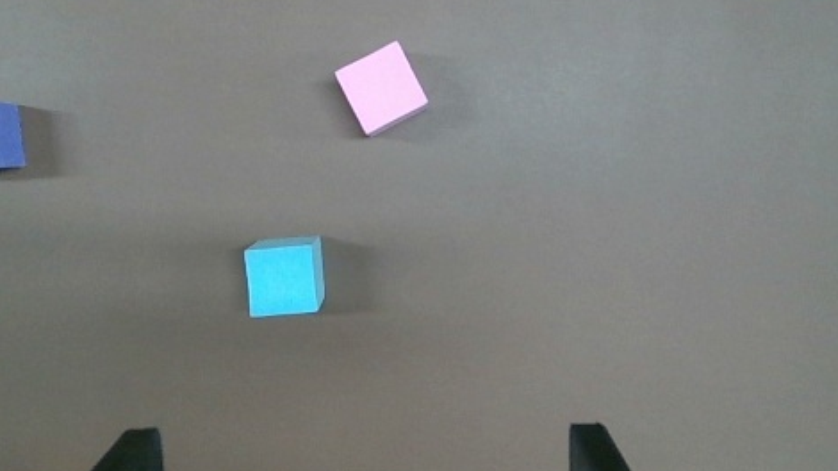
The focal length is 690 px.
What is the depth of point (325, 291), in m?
0.65
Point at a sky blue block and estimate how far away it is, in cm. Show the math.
Position in the image: (286, 268)
Opposite edges: (248, 279), (321, 273)
Apparent size = √((321 - 248)² + (279 - 273)²) = 73 px
Real size ≈ 6.2 cm
Depth = focal length · real size / apparent size = 690 · 6.2 / 73 = 58.6 cm
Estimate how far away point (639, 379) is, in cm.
65.0
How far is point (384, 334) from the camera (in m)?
0.66
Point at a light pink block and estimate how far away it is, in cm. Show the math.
Position in the image: (380, 86)
Opposite edges: (366, 56), (398, 121)
Apparent size = √((398 - 366)² + (121 - 56)²) = 72 px
Real size ≈ 6.2 cm
Depth = focal length · real size / apparent size = 690 · 6.2 / 72 = 59.4 cm
